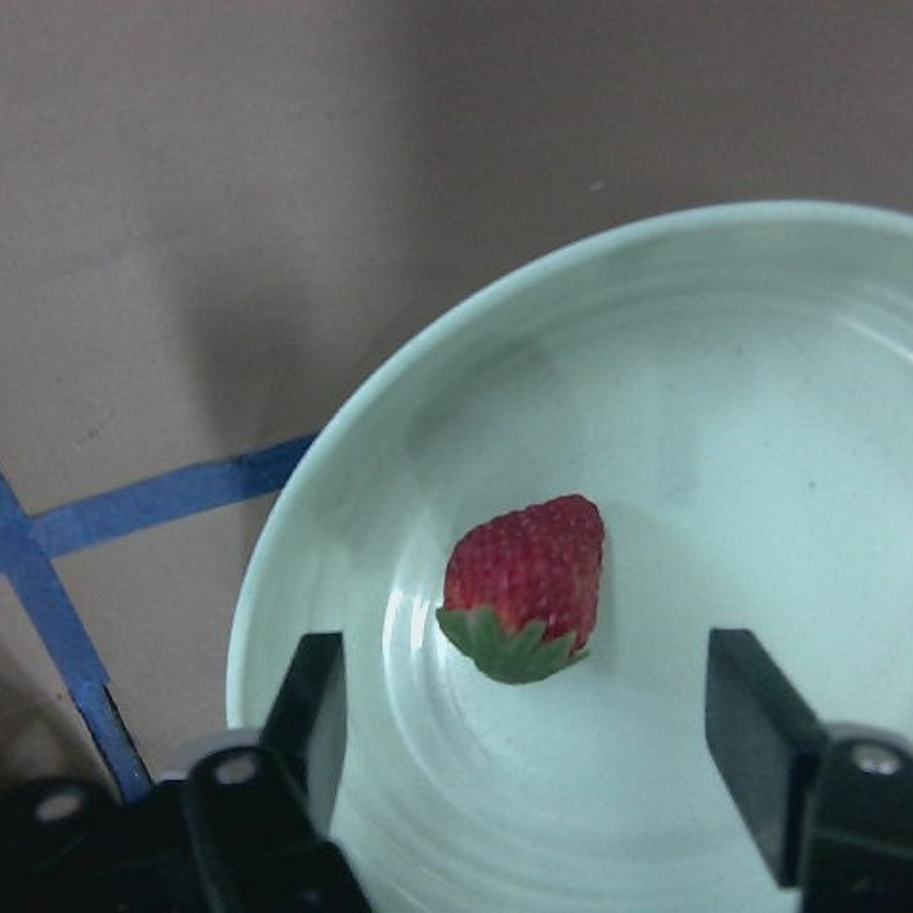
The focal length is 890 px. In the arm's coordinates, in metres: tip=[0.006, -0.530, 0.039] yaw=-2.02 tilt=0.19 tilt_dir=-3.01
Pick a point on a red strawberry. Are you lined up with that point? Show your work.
Red strawberry: pixel (522, 575)
Where the gripper would land: (520, 642)
Error right in the picture ≈ 0.000 m
Error up in the picture ≈ 0.012 m
Picture right, in the arm's axes = (cos(yaw), sin(yaw)) = (cos(-2.02), sin(-2.02)) = (-0.434, -0.901)
Picture up, in the arm's axes = (-sin(yaw), cos(yaw)) = (0.901, -0.434)
Move = error right * picture right + error up * picture up = 0.000 * (-0.434, -0.901) + 0.012 * (0.901, -0.434) = (0.011, -0.005) m
New position = tip + move = (0.006, -0.530) + (0.011, -0.005) = (0.017, -0.535) m
Length of the move = sqrt(0.011^2 + (-0.005)^2) = 0.012 m
Lined up (within 0.02 m)? 0.012 < 0.02, so yes
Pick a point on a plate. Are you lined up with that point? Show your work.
Plate: pixel (797, 400)
Where the gripper would land: (520, 642)
Error right in the picture ≈ 0.060 m
Error up in the picture ≈ 0.038 m
Picture right, in the arm's axes = (cos(yaw), sin(yaw)) = (cos(-2.02), sin(-2.02)) = (-0.434, -0.901)
Picture up, in the arm's axes = (-sin(yaw), cos(yaw)) = (0.901, -0.434)
Move = error right * picture right + error up * picture up = 0.060 * (-0.434, -0.901) + 0.038 * (0.901, -0.434) = (0.008, -0.071) m
New position = tip + move = (0.006, -0.530) + (0.008, -0.071) = (0.014, -0.601) m
Length of the move = sqrt(0.008^2 + (-0.071)^2) = 0.071 m
Lined up (within 0.02 m)? 0.071 >= 0.02, so no
